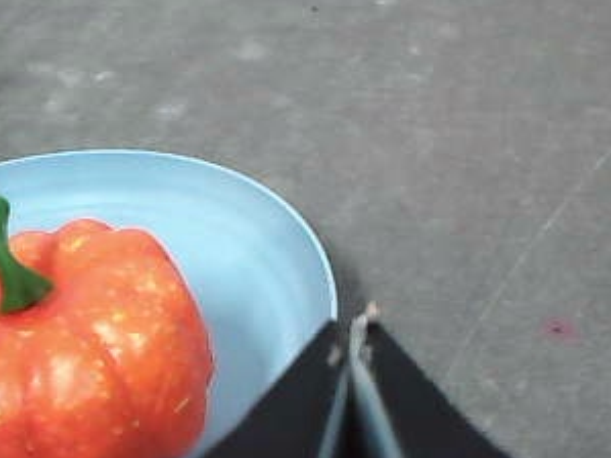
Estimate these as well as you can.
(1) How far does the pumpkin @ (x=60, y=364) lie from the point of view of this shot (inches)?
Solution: 9.0 inches
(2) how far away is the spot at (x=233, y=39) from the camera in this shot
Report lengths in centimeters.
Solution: 48.1 centimeters
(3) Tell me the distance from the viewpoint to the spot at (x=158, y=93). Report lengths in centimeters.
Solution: 44.2 centimeters
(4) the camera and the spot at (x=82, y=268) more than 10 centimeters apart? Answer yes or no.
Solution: yes
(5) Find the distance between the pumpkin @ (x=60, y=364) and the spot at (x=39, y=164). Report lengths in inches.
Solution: 5.8 inches
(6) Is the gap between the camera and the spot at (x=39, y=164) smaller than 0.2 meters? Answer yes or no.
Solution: no
